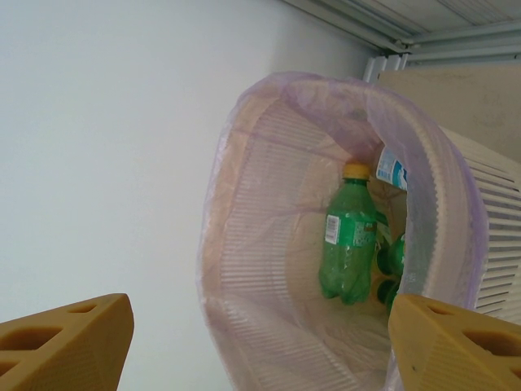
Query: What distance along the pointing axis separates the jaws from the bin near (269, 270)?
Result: 23.0 cm.
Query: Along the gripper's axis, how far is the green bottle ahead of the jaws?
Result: 22.7 cm.
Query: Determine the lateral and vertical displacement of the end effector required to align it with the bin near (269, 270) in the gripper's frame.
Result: 1.0 cm to the right, then 17.9 cm down.
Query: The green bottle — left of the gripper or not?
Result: No.
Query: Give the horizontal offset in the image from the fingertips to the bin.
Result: 1.0 cm to the right.
